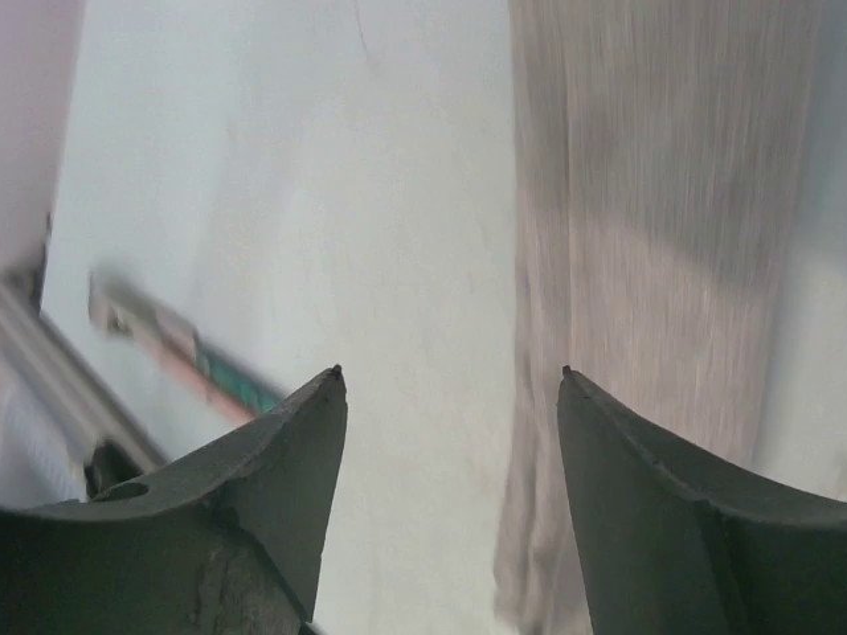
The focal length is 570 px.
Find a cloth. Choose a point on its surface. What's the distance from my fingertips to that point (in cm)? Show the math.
Where the fingertips would meet: at (450, 382), depth ≈ 14.9 cm
Cloth: at (663, 82), depth ≈ 19.7 cm
Ahead = object depth − fingertip depth = 19.7 − 14.9 = 4.8 cm
Right of the fingertips ≈ 7.4 cm
Down from the fingertips ≈ -9.9 cm
Straight-line distance = √(ahead² + right² + down²) = √(4.8² + 7.4² + (-9.9)²) = 13.3 cm
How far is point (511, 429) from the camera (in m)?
0.252
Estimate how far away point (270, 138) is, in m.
0.304
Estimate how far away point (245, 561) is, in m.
0.076
